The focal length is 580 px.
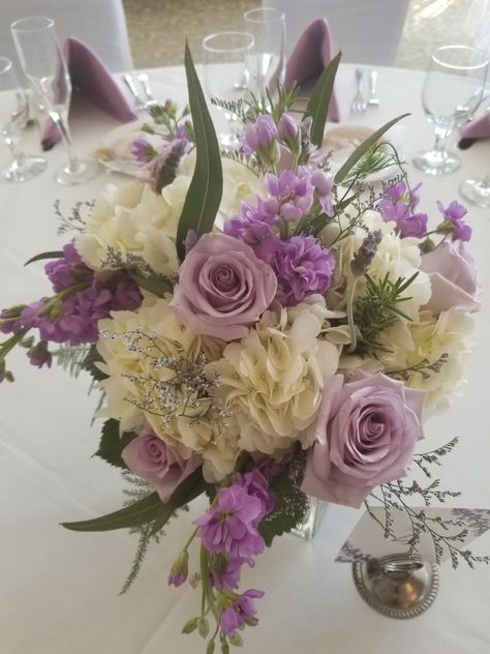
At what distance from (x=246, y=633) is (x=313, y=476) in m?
0.26

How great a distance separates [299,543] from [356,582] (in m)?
0.07

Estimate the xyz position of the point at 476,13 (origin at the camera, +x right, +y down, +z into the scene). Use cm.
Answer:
(137, -185, 345)

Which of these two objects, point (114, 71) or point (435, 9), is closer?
point (114, 71)

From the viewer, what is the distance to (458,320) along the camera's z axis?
1.54 feet

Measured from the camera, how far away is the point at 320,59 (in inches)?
47.9

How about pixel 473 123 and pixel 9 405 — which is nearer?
pixel 9 405

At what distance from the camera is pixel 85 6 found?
5.61ft

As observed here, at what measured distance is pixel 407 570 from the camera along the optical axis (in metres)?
0.59

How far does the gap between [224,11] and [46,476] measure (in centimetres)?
370

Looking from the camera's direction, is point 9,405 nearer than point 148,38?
Yes

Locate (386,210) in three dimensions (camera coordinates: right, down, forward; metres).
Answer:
(0.12, -0.10, 0.50)

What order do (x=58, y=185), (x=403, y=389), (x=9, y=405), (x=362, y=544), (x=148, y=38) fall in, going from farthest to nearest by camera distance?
(x=148, y=38), (x=58, y=185), (x=9, y=405), (x=362, y=544), (x=403, y=389)

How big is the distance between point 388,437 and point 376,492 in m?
0.34

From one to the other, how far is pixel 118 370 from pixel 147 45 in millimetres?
3458

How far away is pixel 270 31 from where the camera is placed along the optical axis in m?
1.05

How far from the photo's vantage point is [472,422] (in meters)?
0.73

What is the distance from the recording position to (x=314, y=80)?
4.10 feet

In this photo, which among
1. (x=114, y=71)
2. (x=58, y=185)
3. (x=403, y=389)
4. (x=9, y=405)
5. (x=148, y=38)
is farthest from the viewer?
(x=148, y=38)

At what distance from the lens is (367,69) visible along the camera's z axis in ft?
4.32

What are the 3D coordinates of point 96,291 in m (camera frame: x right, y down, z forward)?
(-0.13, -0.03, 0.51)

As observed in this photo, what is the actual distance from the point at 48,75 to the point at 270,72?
42 cm

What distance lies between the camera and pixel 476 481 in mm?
678
